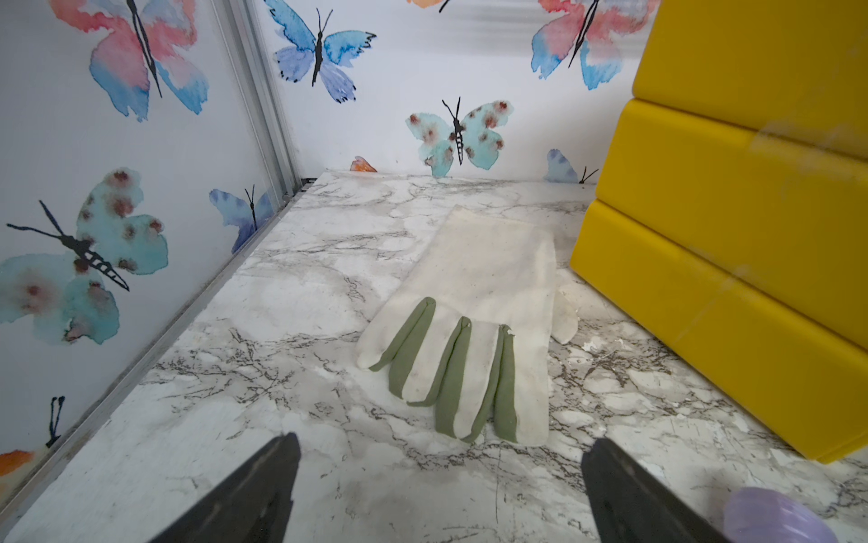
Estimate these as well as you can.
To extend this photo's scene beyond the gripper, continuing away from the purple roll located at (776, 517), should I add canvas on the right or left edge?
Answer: left
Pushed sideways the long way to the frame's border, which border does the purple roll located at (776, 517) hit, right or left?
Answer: left
